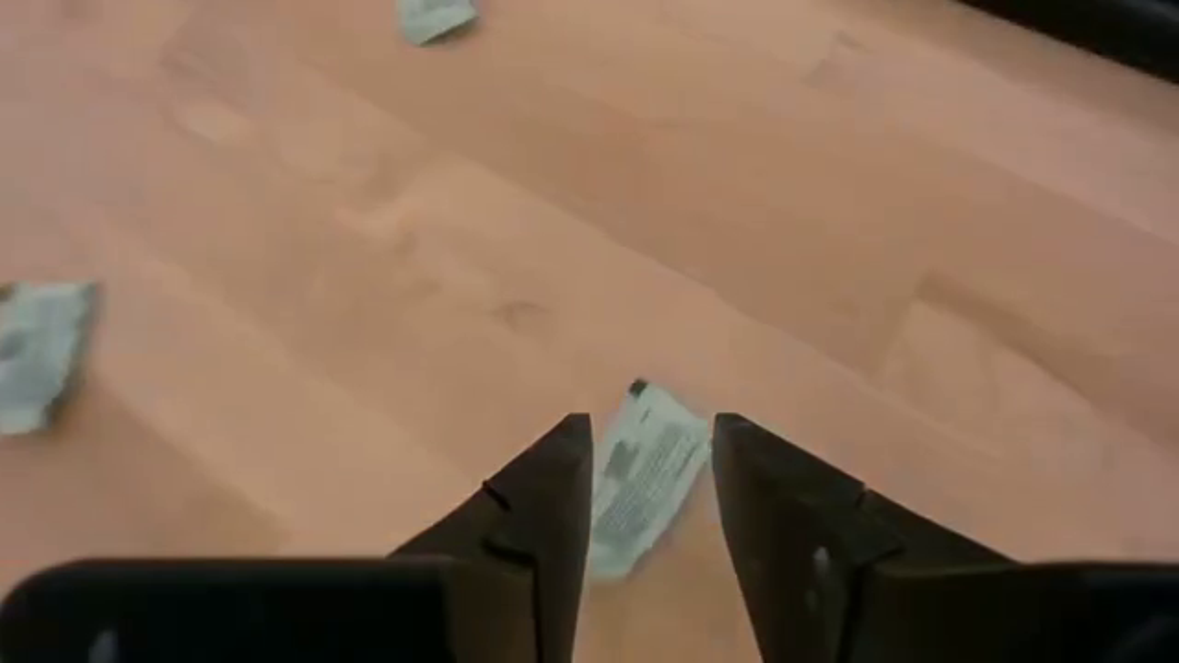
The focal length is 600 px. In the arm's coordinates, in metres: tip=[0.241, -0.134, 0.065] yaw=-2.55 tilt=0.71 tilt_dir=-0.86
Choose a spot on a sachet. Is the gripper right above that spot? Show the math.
Sachet: at (649, 472)
Spot straight below the gripper: (654, 484)
Offset right in the image ≈ -0.001 m
Offset up in the image ≈ 0.004 m
Image right, in the arm's axes = (cos(yaw), sin(yaw)) = (cos(-2.55), sin(-2.55)) = (-0.830, -0.558)
Image up, in the arm's axes = (-sin(yaw), cos(yaw)) = (0.558, -0.830)
Move = offset right * image right + offset up * image up = -0.001 * (-0.830, -0.558) + 0.004 * (0.558, -0.830) = (0.003, -0.003) m
Goal = tip + move = (0.241, -0.134) + (0.003, -0.003) = (0.244, -0.137) m
Distance to move = sqrt(0.003^2 + (-0.003)^2) = 0.004 m
Lined up (within 0.02 m)? 0.004 < 0.02, so yes
